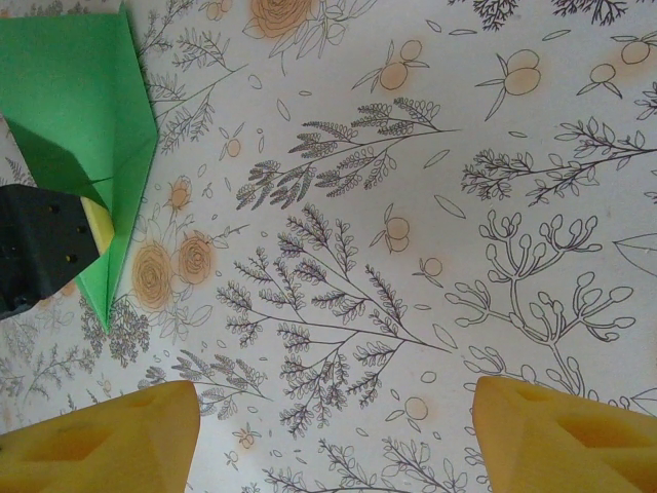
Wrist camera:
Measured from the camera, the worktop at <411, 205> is 15 centimeters away.
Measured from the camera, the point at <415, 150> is 15 centimeters away.
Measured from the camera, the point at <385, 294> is 16 centimeters away.
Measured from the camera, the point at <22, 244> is 20 centimeters away.
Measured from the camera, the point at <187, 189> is 22 centimeters away.
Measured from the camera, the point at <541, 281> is 13 centimeters away.
